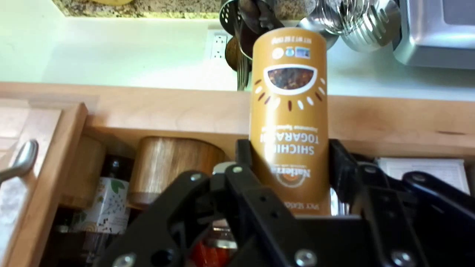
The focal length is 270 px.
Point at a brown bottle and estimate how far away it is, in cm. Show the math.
Location: (289, 111)
Opposite edges: (249, 122), (327, 120)
Apparent size = sqrt((327 - 249)^2 + (122 - 120)^2) = 78 px
Actual size ≈ 4.5 cm
Depth = focal length * actual size / apparent size = 270 * 4.5 / 78 = 15.6 cm
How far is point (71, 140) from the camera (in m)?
0.221
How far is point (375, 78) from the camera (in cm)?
58.5
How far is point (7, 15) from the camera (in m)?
0.560
